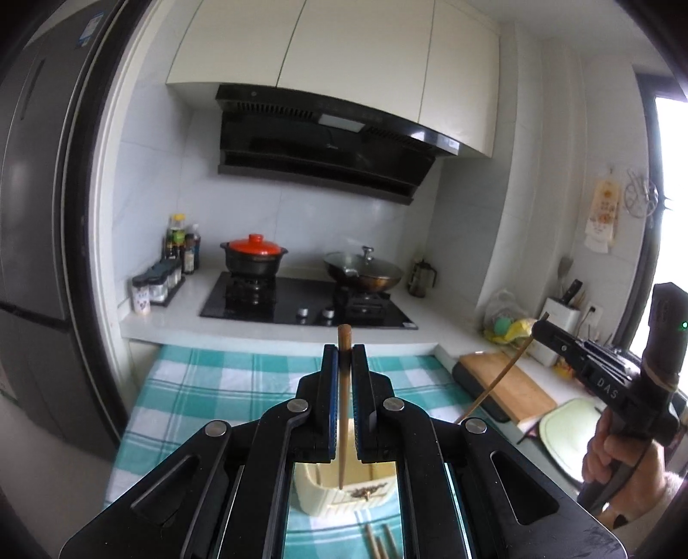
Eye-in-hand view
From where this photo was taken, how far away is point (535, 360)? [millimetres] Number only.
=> 832
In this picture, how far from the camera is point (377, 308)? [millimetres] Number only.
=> 1026
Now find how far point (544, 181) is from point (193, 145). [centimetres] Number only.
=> 154.0
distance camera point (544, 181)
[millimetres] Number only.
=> 817
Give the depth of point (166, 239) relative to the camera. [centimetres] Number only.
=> 91.4
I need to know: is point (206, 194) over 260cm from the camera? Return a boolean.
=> False
